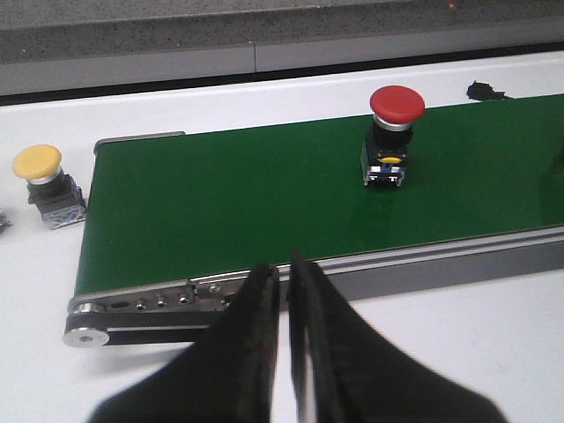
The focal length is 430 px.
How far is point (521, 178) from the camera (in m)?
0.36
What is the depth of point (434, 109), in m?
0.42
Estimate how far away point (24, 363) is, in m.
0.33
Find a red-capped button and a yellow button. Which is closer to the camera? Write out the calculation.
Red-capped button: pixel (398, 105), depth ≈ 30.0 cm
Yellow button: pixel (38, 162), depth ≈ 36.4 cm
Depths: 30.0 < 36.4
Answer: red-capped button
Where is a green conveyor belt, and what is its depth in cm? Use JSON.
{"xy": [185, 206], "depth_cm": 34.0}
